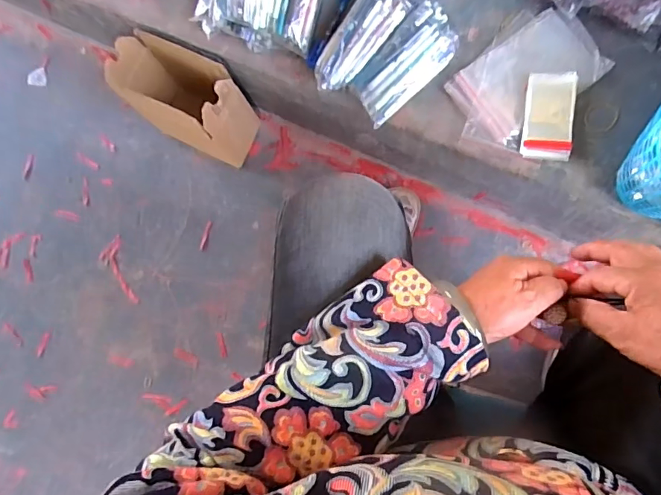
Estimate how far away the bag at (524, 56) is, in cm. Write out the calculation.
Edges: (467, 122), (586, 30)
Physical span ~ 21.6 cm
Apparent span = sqrt((586 - 467)**2 + (122 - 30)**2) = 150 px
Focal length ~ 460 px
Depth = focal length * physical span / apparent span = 460 * 21.6 / 150 = 66.2 cm
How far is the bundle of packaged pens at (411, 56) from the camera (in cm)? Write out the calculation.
Edges: (447, 16), (366, 112)
Physical span ~ 18.1 cm
Apparent span = sqrt((447 - 366)**2 + (112 - 16)**2) = 126 px
Depth = focal length * physical span / apparent span = 460 * 18.1 / 126 = 66.1 cm
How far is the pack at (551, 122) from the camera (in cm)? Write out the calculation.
Edges: (552, 73), (544, 159)
Physical span ~ 12.1 cm
Apparent span = sqrt((552 - 544)**2 + (159 - 73)**2) = 86 px
Depth = focal length * physical span / apparent span = 460 * 12.1 / 86 = 64.7 cm
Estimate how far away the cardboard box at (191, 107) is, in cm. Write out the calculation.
Edges: (107, 58), (257, 133)
Physical span ~ 30.4 cm
Apparent span = sqrt((257 - 107)**2 + (133 - 58)**2) = 168 px
Depth = focal length * physical span / apparent span = 460 * 30.4 / 168 = 83.2 cm
